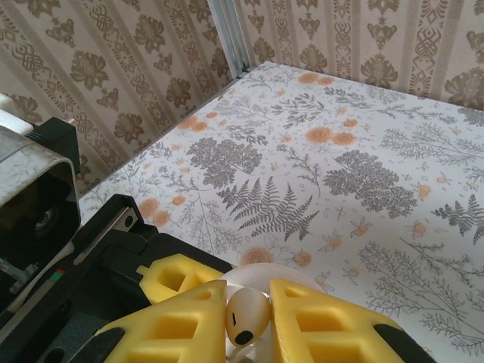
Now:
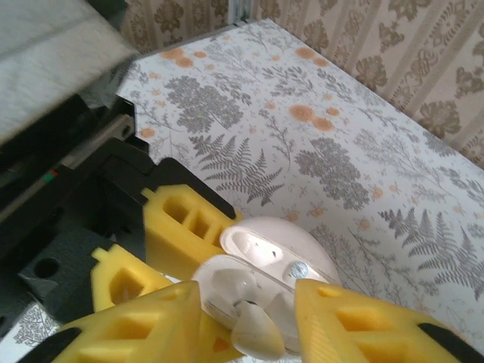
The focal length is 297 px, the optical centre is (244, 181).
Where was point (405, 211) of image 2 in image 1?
[465, 201]
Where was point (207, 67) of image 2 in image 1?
[220, 124]
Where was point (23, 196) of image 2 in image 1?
moved
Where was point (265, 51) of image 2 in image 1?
[270, 90]
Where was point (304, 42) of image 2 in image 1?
[304, 69]
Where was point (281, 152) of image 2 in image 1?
[308, 179]
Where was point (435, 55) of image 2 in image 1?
[436, 31]
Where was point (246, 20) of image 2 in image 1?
[247, 70]
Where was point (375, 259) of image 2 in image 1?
[444, 265]
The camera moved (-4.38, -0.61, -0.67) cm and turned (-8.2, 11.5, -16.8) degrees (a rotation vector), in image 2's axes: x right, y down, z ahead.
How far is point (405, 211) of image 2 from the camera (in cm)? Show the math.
Same point in image 1: (465, 201)
Lens distortion: small
Without the rotation = (465, 201) rotated by (8.2, -11.5, 16.8) degrees = (375, 206)
Parallax in x = 375 - 405 = -30 px
Pixels from centre = 375 - 244 = 131 px
Depth = (focal length * move right - pixels from centre * move ahead) / parallax = (297 * (-4.38) - 131 * (-0.67)) / (-30) = (-1300.86 - (-87.77)) / (-30) = -1213.09 / (-30) = 40.4 cm
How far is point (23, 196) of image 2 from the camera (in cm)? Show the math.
Same point in image 1: it moved, so can't triangulate
Depth ≈ 9.1 cm
